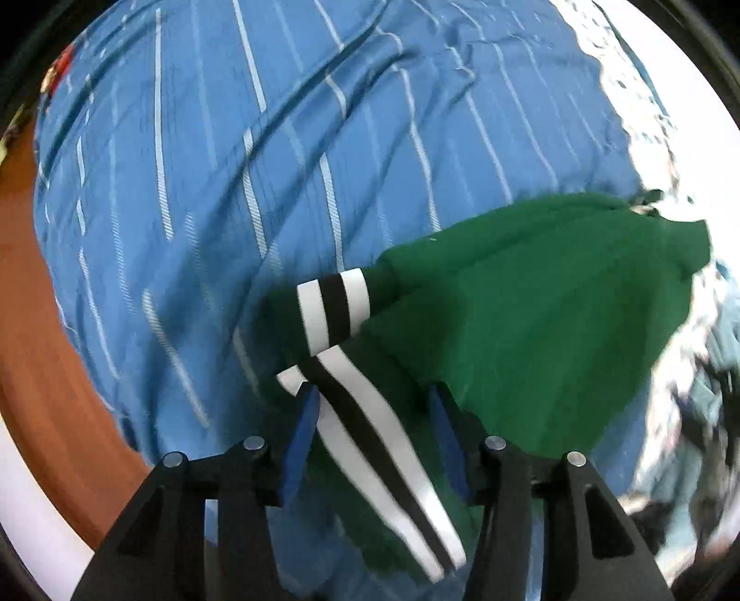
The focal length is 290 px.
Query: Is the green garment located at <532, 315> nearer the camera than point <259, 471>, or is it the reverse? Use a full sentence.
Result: In the comparison between the green garment located at <532, 315> and point <259, 471>, the closer to the camera is point <259, 471>.
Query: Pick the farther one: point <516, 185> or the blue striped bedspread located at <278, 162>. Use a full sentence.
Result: Of the two, point <516, 185> and the blue striped bedspread located at <278, 162>, the farther is point <516, 185>.
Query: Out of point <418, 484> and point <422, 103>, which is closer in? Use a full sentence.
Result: Comparing point <418, 484> and point <422, 103>, the smaller distance from the camera belongs to point <418, 484>.
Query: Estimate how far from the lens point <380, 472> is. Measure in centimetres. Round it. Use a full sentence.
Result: Point <380, 472> appears at a camera distance of 12 centimetres.
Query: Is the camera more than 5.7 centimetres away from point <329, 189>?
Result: Yes
